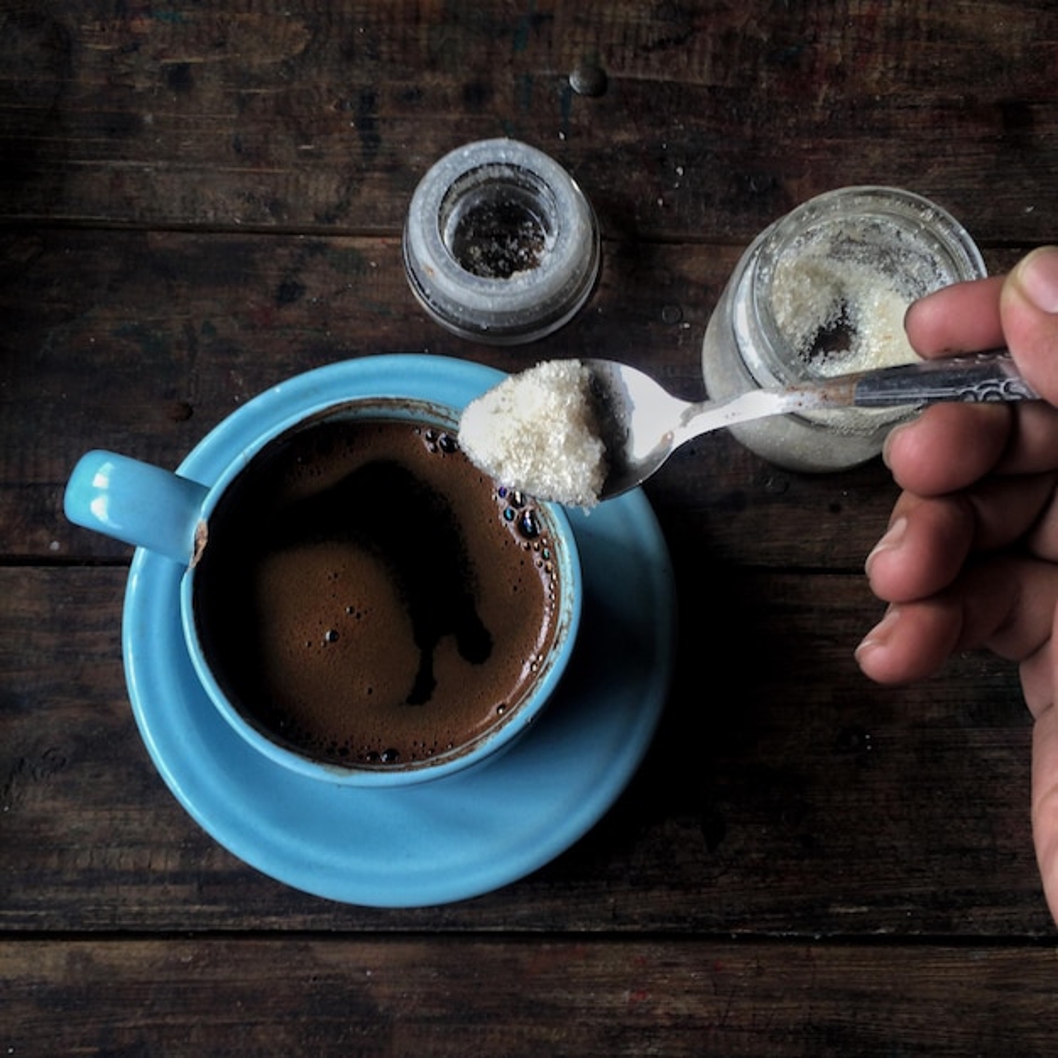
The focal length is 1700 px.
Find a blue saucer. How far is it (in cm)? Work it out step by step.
Pixel: (443, 810)
Opposite edges: (144, 739), (671, 668)
Span in the image = sqrt((671 - 144)^2 + (739 - 668)^2) = 532 px
Real span ≈ 11.4 cm
Depth = focal length * real span / span in the image = 1700 * 11.4 / 532 = 36.4 cm
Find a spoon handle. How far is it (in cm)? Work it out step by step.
Pixel: (937, 382)
Opposite edges: (822, 389), (1021, 377)
Span in the image = sqrt((1021 - 822)^2 + (389 - 377)^2) = 199 px
Real span ≈ 3.8 cm
Depth = focal length * real span / span in the image = 1700 * 3.8 / 199 = 32.5 cm
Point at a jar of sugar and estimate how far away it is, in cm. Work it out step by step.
Pixel: (830, 313)
Opposite edges: (746, 445), (908, 191)
Span in the image = sqrt((908 - 746)^2 + (445 - 191)^2) = 301 px
Real span ≈ 6.7 cm
Depth = focal length * real span / span in the image = 1700 * 6.7 / 301 = 37.8 cm
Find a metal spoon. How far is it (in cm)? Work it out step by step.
Pixel: (680, 421)
Opposite edges: (599, 428), (1018, 374)
Span in the image = sqrt((1018 - 599)^2 + (428 - 374)^2) = 422 px
Real span ≈ 8.3 cm
Depth = focal length * real span / span in the image = 1700 * 8.3 / 422 = 33.4 cm
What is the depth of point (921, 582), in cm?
34.0
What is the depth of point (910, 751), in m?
0.392
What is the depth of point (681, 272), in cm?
40.0
